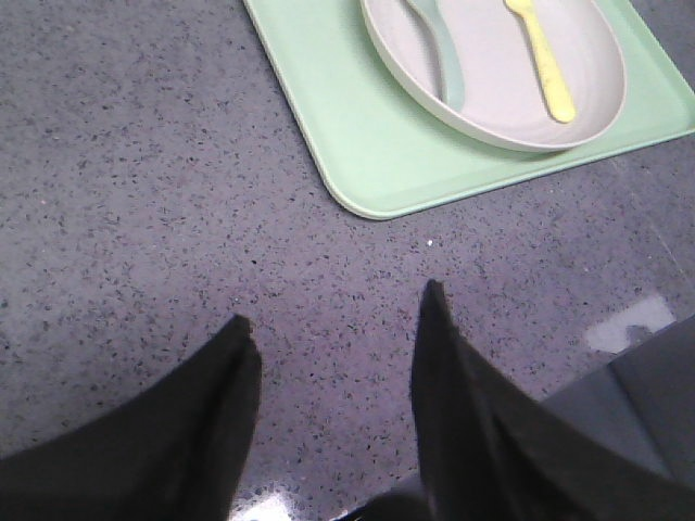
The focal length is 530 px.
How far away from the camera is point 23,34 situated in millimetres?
299

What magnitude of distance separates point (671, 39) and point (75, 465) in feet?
2.054

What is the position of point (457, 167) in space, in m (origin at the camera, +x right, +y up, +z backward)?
(0.074, 0.046, -0.360)

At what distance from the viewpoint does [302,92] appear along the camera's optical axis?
0.344 m

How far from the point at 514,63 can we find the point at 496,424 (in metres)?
0.401

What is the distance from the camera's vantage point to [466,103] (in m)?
0.389

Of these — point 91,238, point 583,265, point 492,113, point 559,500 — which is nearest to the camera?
point 559,500

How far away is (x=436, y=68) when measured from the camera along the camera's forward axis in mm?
394

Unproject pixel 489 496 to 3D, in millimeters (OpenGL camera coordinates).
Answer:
(20, -37, -77)

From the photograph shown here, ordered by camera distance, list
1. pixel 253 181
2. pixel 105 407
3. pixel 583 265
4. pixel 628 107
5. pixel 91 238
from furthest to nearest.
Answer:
1. pixel 628 107
2. pixel 583 265
3. pixel 253 181
4. pixel 91 238
5. pixel 105 407

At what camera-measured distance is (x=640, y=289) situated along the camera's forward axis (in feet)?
1.221

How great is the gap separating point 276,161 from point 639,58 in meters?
0.374

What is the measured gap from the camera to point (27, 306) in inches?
9.54

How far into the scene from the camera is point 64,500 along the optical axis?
0.183 feet

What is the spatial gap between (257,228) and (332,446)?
121mm

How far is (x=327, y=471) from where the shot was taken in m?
0.255

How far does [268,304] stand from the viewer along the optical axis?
28.1 cm

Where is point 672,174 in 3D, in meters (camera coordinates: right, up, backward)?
(0.265, 0.051, -0.439)

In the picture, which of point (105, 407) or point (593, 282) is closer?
point (105, 407)

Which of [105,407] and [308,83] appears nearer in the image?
[105,407]

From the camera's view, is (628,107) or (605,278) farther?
(628,107)

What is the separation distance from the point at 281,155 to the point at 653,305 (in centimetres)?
27.2

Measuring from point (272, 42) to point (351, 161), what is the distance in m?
0.097
